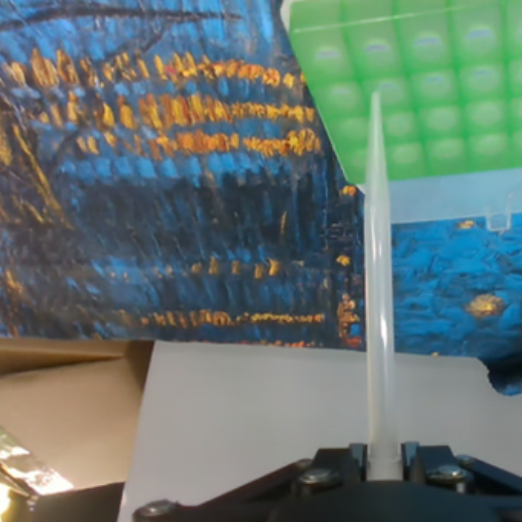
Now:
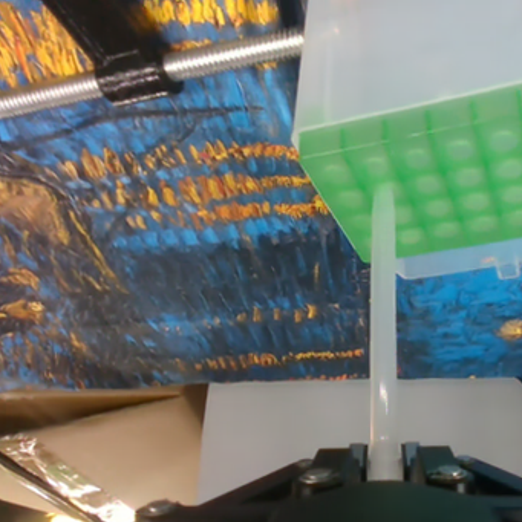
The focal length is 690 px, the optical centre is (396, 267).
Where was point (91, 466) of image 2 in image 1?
[21, 426]
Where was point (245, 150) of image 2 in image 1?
[217, 68]
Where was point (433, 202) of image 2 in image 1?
[439, 110]
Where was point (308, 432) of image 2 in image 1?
[257, 400]
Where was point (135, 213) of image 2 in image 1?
[87, 134]
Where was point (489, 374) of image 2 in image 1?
[452, 352]
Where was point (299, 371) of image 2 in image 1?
[253, 334]
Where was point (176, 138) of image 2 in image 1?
[141, 45]
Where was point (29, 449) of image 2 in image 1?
out of view
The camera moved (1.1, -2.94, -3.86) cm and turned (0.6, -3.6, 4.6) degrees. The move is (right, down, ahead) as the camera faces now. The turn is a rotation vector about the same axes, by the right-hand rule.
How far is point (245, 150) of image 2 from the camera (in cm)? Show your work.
Same point in image 1: (217, 68)
Lens distortion: small
Without the rotation = (217, 68) rotated by (-0.6, 3.6, -4.6) degrees = (248, 92)
Parallax in y = 92 - 150 = -58 px
Pixels from centre = 92 - 267 = -175 px
Depth = (focal length * move down - pixels from centre * move ahead) / parallax = (690 * (-2.94) - (-175) * (-3.86)) / (-58) = (-2028.6 - 675.5) / (-58) = -2704.1 / (-58) = 46.6 cm
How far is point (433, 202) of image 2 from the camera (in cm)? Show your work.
Same point in image 1: (439, 110)
Lens distortion: small
Without the rotation = (439, 110) rotated by (-0.6, 3.6, -4.6) degrees = (470, 112)
Parallax in y = 112 - 202 = -90 px
Pixels from centre = 112 - 267 = -155 px
Depth = (focal length * move down - pixels from centre * move ahead) / parallax = (690 * (-2.94) - (-155) * (-3.86)) / (-90) = (-2028.6 - 598.3) / (-90) = -2626.9 / (-90) = 29.2 cm
